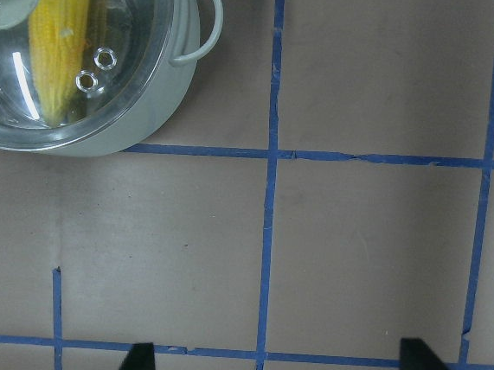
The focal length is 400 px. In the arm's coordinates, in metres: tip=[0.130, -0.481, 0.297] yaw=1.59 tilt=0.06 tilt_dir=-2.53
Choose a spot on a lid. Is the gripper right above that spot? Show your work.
Lid: at (54, 74)
Spot straight below the gripper: (265, 239)
Gap right in the picture ≈ -0.186 m
Gap up in the picture ≈ 0.166 m
Picture right, in the arm's axes = (cos(yaw), sin(yaw)) = (cos(1.59), sin(1.59)) = (-0.019, 1.000)
Picture up, in the arm's axes = (-sin(yaw), cos(yaw)) = (-1.000, -0.019)
Move = gap right * picture right + gap up * picture up = -0.186 * (-0.019, 1.000) + 0.166 * (-1.000, -0.019) = (-0.162, -0.189) m
New position = tip + move = (0.130, -0.481) + (-0.162, -0.189) = (-0.032, -0.670) m
Length of the move = sqrt((-0.162)^2 + (-0.189)^2) = 0.249 m
Lined up (within 0.02 m)? 0.249 >= 0.02, so no
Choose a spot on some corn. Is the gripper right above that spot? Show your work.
Corn: at (57, 22)
Spot straight below the gripper: (265, 239)
Gap right in the picture ≈ -0.177 m
Gap up in the picture ≈ 0.208 m
Picture right, in the arm's axes = (cos(yaw), sin(yaw)) = (cos(1.59), sin(1.59)) = (-0.019, 1.000)
Picture up, in the arm's axes = (-sin(yaw), cos(yaw)) = (-1.000, -0.019)
Move = gap right * picture right + gap up * picture up = -0.177 * (-0.019, 1.000) + 0.208 * (-1.000, -0.019) = (-0.205, -0.181) m
New position = tip + move = (0.130, -0.481) + (-0.205, -0.181) = (-0.075, -0.662) m
Length of the move = sqrt((-0.205)^2 + (-0.181)^2) = 0.273 m
Lined up (within 0.02 m)? 0.273 >= 0.02, so no
